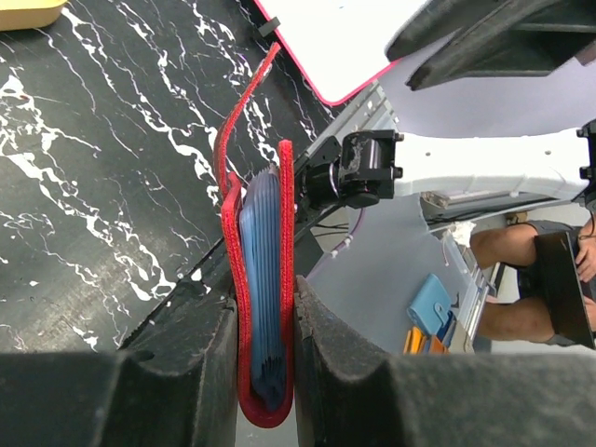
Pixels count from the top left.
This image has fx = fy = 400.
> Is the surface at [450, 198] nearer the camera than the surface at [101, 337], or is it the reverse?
the surface at [101, 337]
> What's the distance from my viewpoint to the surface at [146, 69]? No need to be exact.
roughly 0.44m
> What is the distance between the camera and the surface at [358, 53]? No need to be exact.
roughly 0.57m
